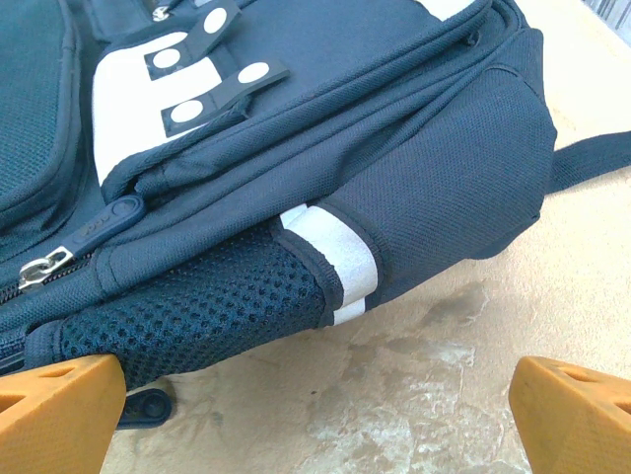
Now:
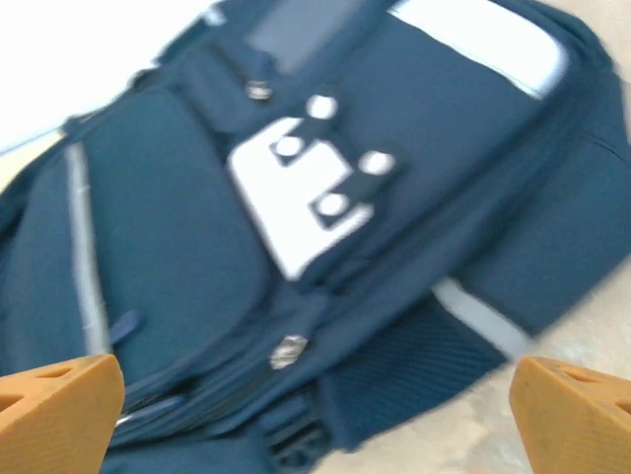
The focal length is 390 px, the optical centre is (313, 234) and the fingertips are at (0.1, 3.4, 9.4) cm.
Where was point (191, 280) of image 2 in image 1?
out of view
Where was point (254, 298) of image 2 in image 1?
[24, 191]
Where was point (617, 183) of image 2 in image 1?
[522, 108]
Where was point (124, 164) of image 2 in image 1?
out of view
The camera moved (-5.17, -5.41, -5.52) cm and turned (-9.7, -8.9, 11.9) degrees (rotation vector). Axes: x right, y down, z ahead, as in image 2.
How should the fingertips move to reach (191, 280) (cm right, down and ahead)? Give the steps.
Match in image 1: out of view, so can't triangulate
Depth ≈ 21.6 cm
Right of the camera = (x - centre x) * depth / focal length = (191 - 313) * 21.6 / 390 = -6.8 cm
Down from the camera = (y - centre y) * depth / focal length = (280 - 234) * 21.6 / 390 = 2.5 cm
From the fingertips = (right, down, depth) - fingertips = (-6.8, 2.5, 21.6) - (0.1, 3.4, 9.4) = (-6.9, -0.9, 12.2) cm
If I closed now, would that point be between the fingertips? no
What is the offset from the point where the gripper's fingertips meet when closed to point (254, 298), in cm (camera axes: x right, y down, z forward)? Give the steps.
Match in image 1: (24, 191)
Lens distortion: small
Corrected for the turn = (24, 191) rotated by (9.7, 8.9, -11.9) degrees = (95, 181)
Disparity in x = 95 - 254 = -159 px
Pixels from centre = 95 - 313 = -218 px
Depth = (focal length * move right - pixels from centre * move ahead) / disparity = (390 * (-5.17) - (-218) * (-5.52)) / (-159) = (-2016.3 - 1203.36) / (-159) = -3219.66 / (-159) = 20.2 cm
Right of the camera = (x - centre x) * depth / focal length = (254 - 313) * 20.2 / 390 = -3.1 cm
Down from the camera = (y - centre y) * depth / focal length = (298 - 234) * 20.2 / 390 = 3.3 cm
From the fingertips = (right, down, depth) - fingertips = (-3.1, 3.3, 20.2) - (0.1, 3.4, 9.4) = (-3.2, -0.1, 10.8) cm
If I closed now, would that point be between the fingertips? no
